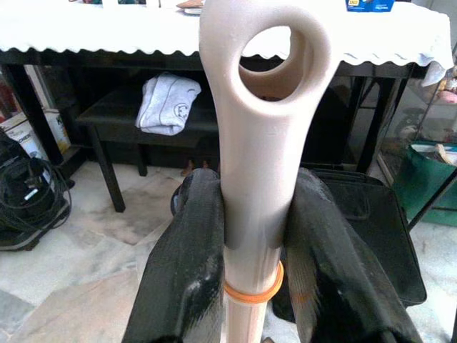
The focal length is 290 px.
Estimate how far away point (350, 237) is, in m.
0.06
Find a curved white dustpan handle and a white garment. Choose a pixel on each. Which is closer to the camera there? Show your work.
Curved white dustpan handle: at (262, 133), depth ~ 6.3 cm
White garment: at (170, 94), depth ~ 89.9 cm
Compare the depths: 6.3 < 89.9
Closer: curved white dustpan handle
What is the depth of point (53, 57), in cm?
88.4
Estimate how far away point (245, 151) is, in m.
0.07
